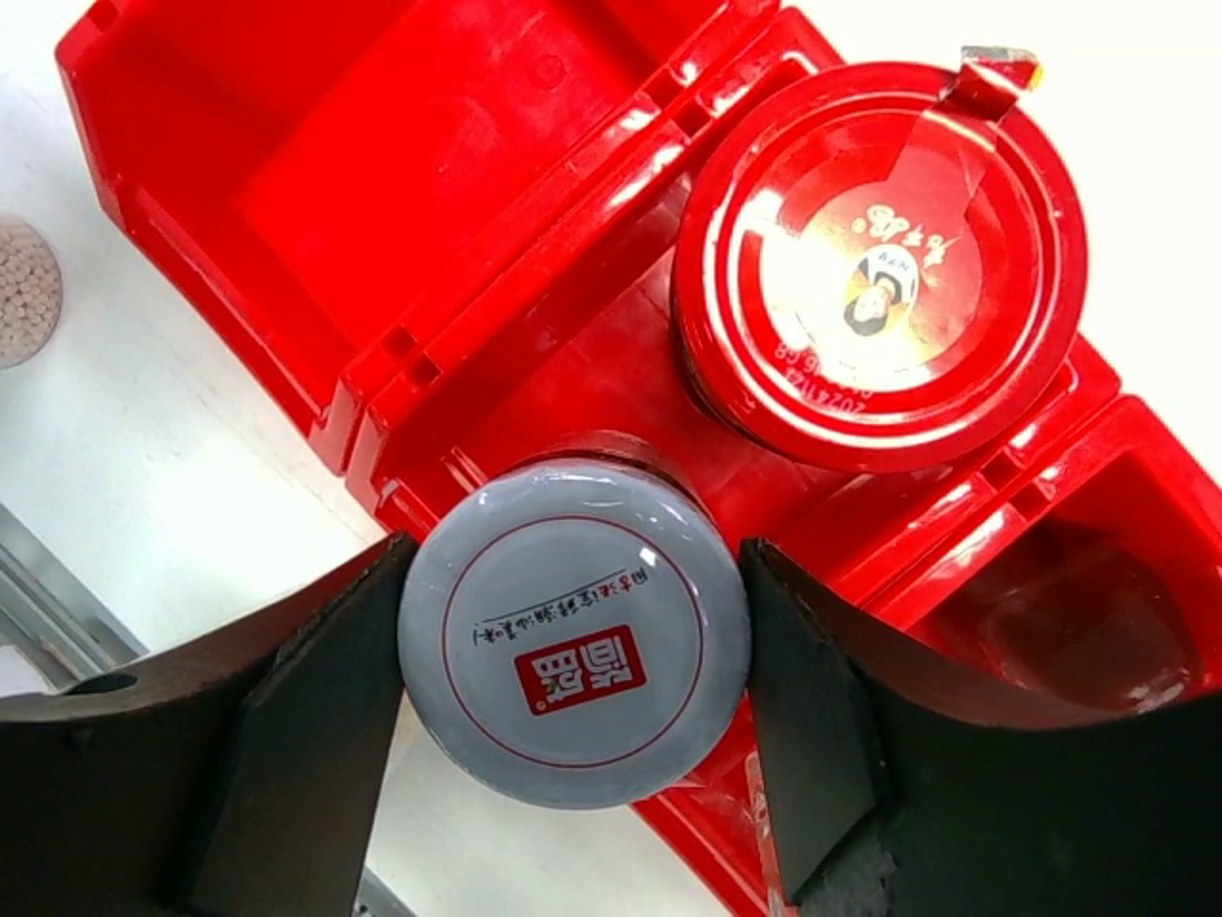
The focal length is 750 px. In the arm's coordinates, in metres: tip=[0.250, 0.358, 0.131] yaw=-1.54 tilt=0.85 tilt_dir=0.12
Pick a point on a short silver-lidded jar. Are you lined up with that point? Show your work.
Short silver-lidded jar: pixel (573, 660)
Where the gripper would land, going straight down: (579, 553)
Gap right in the image ≈ 0.003 m
Gap up in the image ≈ -0.013 m
Image right, in the arm's axes = (cos(yaw), sin(yaw)) = (cos(-1.54), sin(-1.54)) = (0.031, -1.000)
Image up, in the arm's axes = (-sin(yaw), cos(yaw)) = (1.000, 0.031)
Move = gap right * image right + gap up * image up = 0.003 * (0.031, -1.000) + (-0.013) * (1.000, 0.031) = (-0.013, -0.003) m
Goal = tip + move = (0.250, 0.358) + (-0.013, -0.003) = (0.237, 0.355) m
Length of the move = sqrt((-0.013)^2 + (-0.003)^2) = 0.013 m
Lined up (within 0.02 m)? 0.013 < 0.02, so yes
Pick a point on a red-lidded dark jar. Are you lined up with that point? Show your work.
Red-lidded dark jar: pixel (879, 268)
Where the gripper would land, going straight down: (579, 553)
Gap right in the image ≈ 0.051 m
Gap up in the image ≈ 0.049 m
Image right, in the arm's axes = (cos(yaw), sin(yaw)) = (cos(-1.54), sin(-1.54)) = (0.031, -1.000)
Image up, in the arm's axes = (-sin(yaw), cos(yaw)) = (1.000, 0.031)
Move = gap right * image right + gap up * image up = 0.051 * (0.031, -1.000) + 0.049 * (1.000, 0.031) = (0.051, -0.049) m
Goal = tip + move = (0.250, 0.358) + (0.051, -0.049) = (0.301, 0.309) m
Length of the move = sqrt(0.051^2 + (-0.049)^2) = 0.071 m
Lined up (within 0.02 m)? 0.071 >= 0.02, so no
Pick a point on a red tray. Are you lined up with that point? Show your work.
Red tray: pixel (249, 172)
Where the gripper would land, going straight down: (579, 553)
Gap right in the image ≈ -0.132 m
Gap up in the image ≈ 0.114 m
Image right, in the arm's axes = (cos(yaw), sin(yaw)) = (cos(-1.54), sin(-1.54)) = (0.031, -1.000)
Image up, in the arm's axes = (-sin(yaw), cos(yaw)) = (1.000, 0.031)
Move = gap right * image right + gap up * image up = -0.132 * (0.031, -1.000) + 0.114 * (1.000, 0.031) = (0.110, 0.136) m
Goal = tip + move = (0.250, 0.358) + (0.110, 0.136) = (0.360, 0.494) m
Length of the move = sqrt(0.110^2 + 0.136^2) = 0.175 m
Lined up (within 0.02 m)? 0.175 >= 0.02, so no
